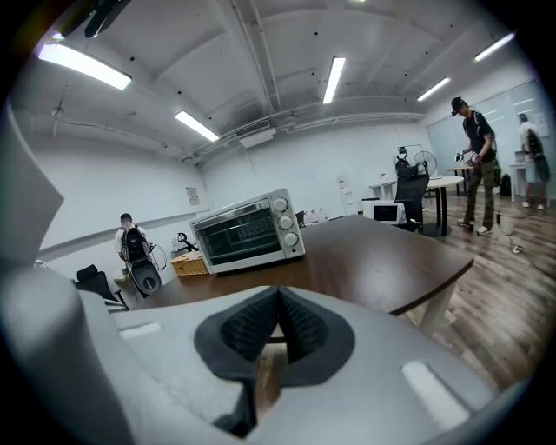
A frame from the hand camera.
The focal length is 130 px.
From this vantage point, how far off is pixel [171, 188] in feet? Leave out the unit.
8.9
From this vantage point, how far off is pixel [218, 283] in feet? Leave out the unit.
1.5
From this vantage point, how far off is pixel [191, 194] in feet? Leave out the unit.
11.2
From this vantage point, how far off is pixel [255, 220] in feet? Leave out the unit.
1.6
